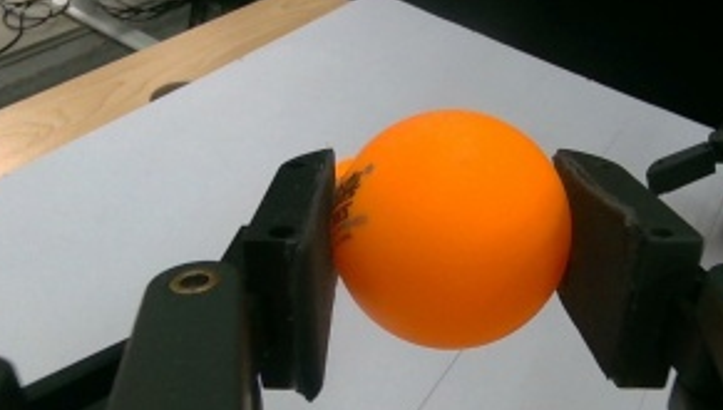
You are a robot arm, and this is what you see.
Prompt: Would you say pixel (43, 45) or pixel (488, 110) is farther from the camera? Answer in a sentence.
Response: From the camera's viewpoint, the farther of pixel (43, 45) and pixel (488, 110) is pixel (43, 45).

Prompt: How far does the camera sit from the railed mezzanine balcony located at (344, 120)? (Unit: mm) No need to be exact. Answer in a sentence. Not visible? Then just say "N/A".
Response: N/A

Prompt: What's the depth to pixel (16, 403)? (Unit: mm) No need to be exact. Answer in a sentence.
Response: The camera sees pixel (16, 403) at a depth of 65 millimetres.

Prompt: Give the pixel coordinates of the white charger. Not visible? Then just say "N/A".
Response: N/A

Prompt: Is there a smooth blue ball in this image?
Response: no

Prompt: Locate the held orange ball with one point. Not visible? Then just say "N/A".
Response: (448, 227)

